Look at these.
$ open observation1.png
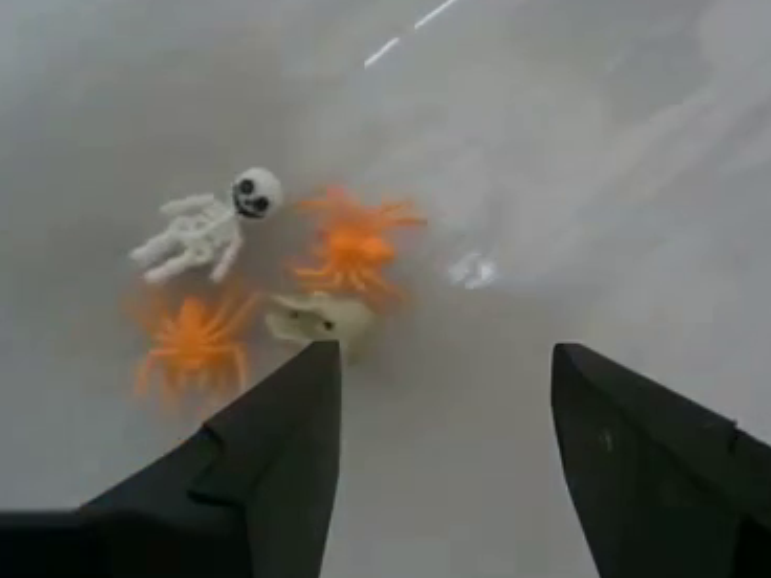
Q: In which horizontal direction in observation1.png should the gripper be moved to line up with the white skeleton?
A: left
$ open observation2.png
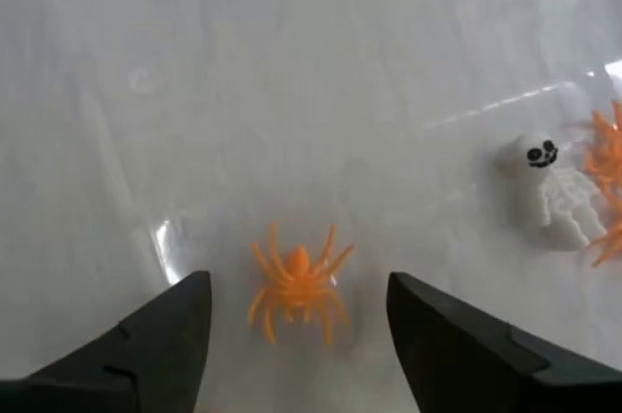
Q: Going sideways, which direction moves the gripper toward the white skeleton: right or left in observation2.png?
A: right
